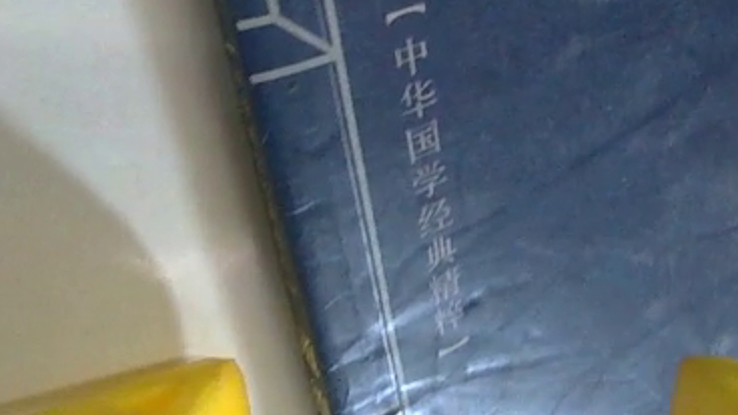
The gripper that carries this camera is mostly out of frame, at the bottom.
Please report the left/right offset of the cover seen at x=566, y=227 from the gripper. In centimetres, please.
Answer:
1.4 centimetres to the right
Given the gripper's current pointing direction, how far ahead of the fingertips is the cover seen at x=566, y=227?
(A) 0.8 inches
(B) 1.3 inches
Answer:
(A)
